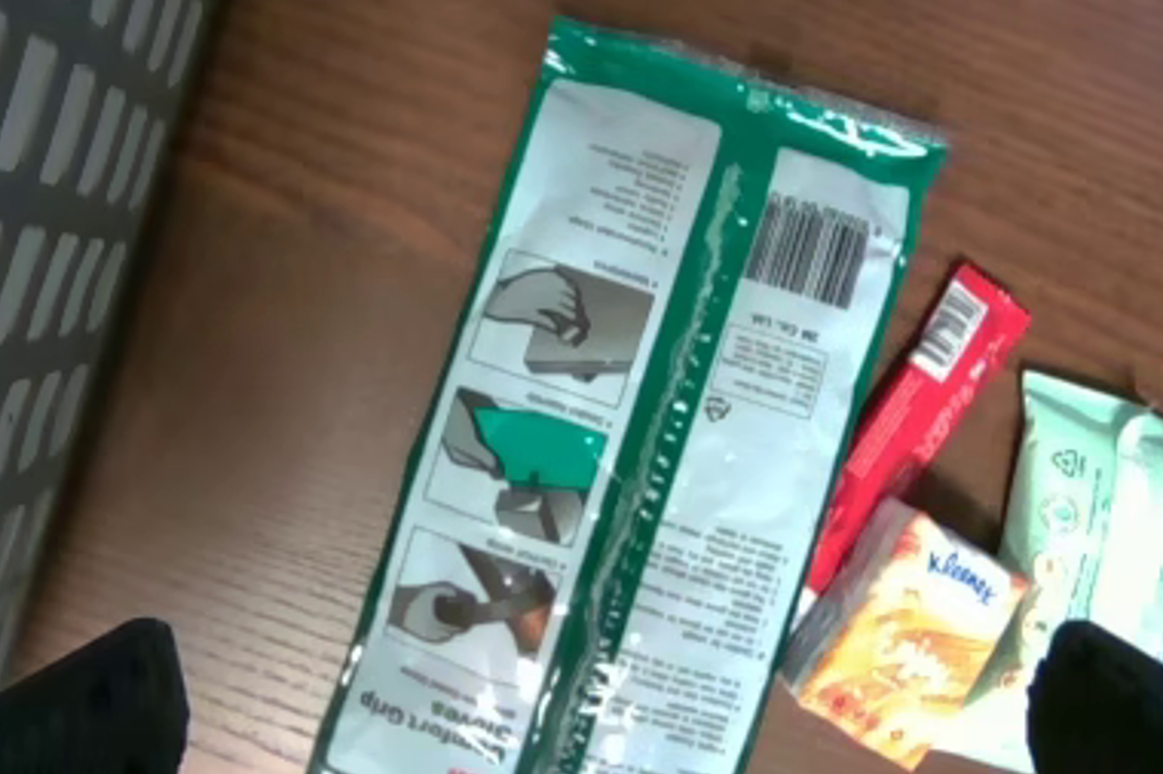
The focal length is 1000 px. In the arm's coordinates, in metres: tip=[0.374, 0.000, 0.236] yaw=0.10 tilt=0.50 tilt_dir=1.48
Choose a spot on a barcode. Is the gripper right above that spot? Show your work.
Barcode: pixel (812, 246)
Spot straight below the gripper: (524, 450)
Error right in the image ≈ 0.093 m
Error up in the image ≈ 0.067 m
Image right, in the arm's axes = (cos(yaw), sin(yaw)) = (cos(0.10), sin(0.10)) = (0.995, 0.100)
Image up, in the arm's axes = (-sin(yaw), cos(yaw)) = (-0.100, 0.995)
Move = error right × image right + error up × image up = 0.093 × (0.995, 0.100) + 0.067 × (-0.100, 0.995) = (0.086, 0.076) m
Goal = tip + move = (0.374, 0.000) + (0.086, 0.076) = (0.460, 0.076) m
Distance to move = √(0.086² + 0.076²) = 0.115 m
Lined up (within 0.02 m)? 0.115 ≥ 0.02, so no
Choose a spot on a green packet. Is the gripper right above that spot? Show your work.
Green packet: pixel (702, 230)
Spot straight below the gripper: (524, 450)
Error right in the image ≈ 0.056 m
Error up in the image ≈ 0.072 m
Image right, in the arm's axes = (cos(yaw), sin(yaw)) = (cos(0.10), sin(0.10)) = (0.995, 0.100)
Image up, in the arm's axes = (-sin(yaw), cos(yaw)) = (-0.100, 0.995)
Move = error right × image right + error up × image up = 0.056 × (0.995, 0.100) + 0.072 × (-0.100, 0.995) = (0.049, 0.077) m
Goal = tip + move = (0.374, 0.000) + (0.049, 0.077) = (0.423, 0.077) m
Distance to move = √(0.049² + 0.077²) = 0.091 m
Lined up (within 0.02 m)? 0.091 ≥ 0.02, so no
